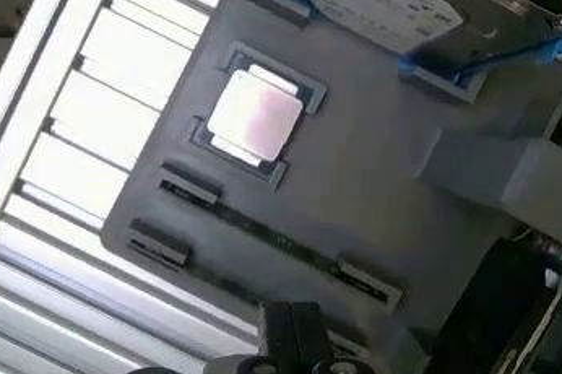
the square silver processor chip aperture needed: 4.2 centimeters
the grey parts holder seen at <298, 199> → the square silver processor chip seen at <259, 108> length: 5.7 centimeters
